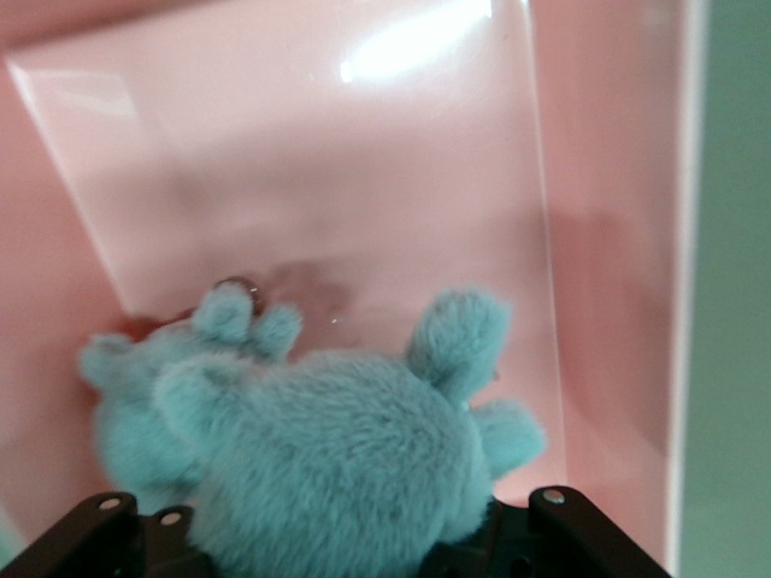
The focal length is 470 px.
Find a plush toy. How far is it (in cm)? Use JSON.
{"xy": [349, 460], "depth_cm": 8.8}
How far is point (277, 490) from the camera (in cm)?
8.6
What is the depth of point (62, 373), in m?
0.20
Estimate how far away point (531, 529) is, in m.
0.10
